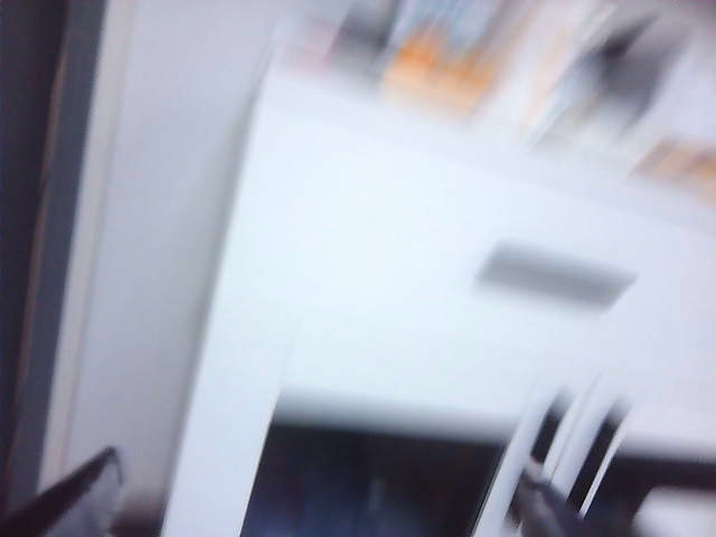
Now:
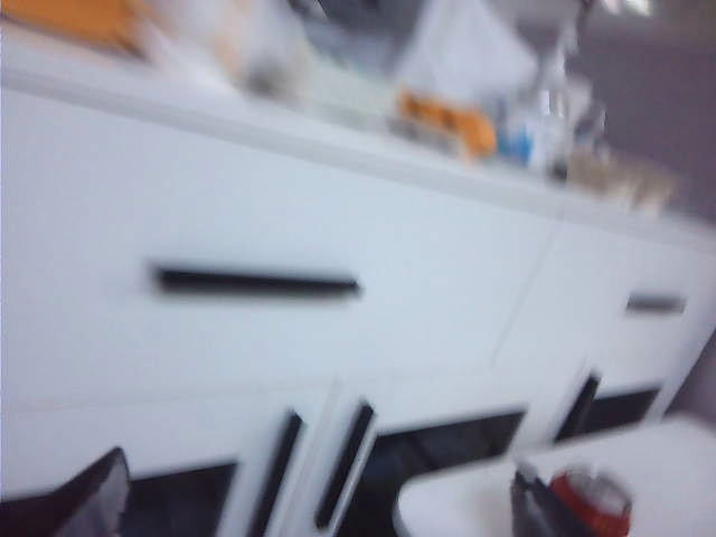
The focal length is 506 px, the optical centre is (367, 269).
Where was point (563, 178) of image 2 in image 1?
out of view
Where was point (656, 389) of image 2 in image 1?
out of view
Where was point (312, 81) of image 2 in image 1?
[580, 137]
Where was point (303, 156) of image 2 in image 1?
[585, 183]
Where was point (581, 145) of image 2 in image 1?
out of view
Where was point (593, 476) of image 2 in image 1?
out of view
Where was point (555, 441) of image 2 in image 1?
out of view
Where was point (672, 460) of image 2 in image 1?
out of view
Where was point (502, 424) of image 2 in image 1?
out of view
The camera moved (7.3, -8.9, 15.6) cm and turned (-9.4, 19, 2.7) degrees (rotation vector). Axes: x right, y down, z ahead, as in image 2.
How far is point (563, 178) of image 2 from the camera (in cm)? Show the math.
In image 1: out of view, so can't triangulate
Depth by eye ≈ 62.6 cm
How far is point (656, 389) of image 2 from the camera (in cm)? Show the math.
In image 1: out of view, so can't triangulate
Depth by eye ≈ 90.5 cm
